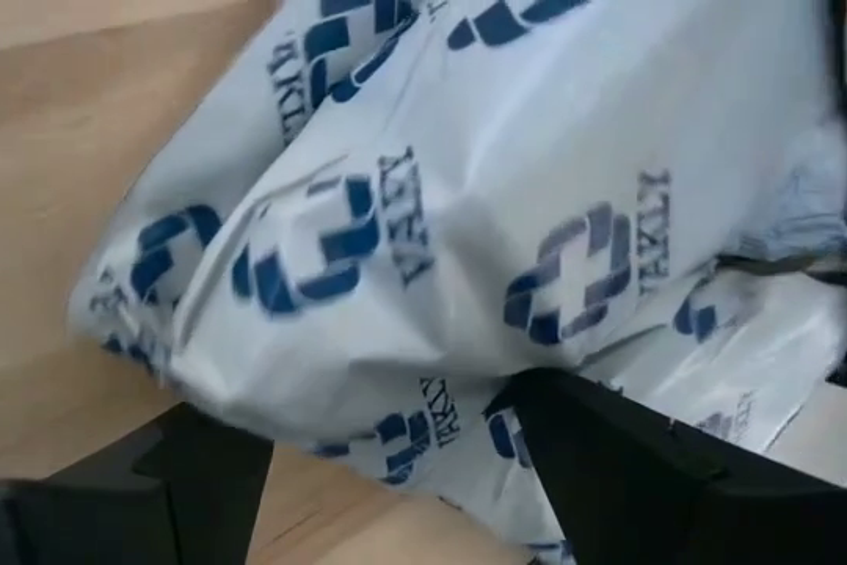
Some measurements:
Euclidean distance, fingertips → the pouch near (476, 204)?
About 2.0 in.
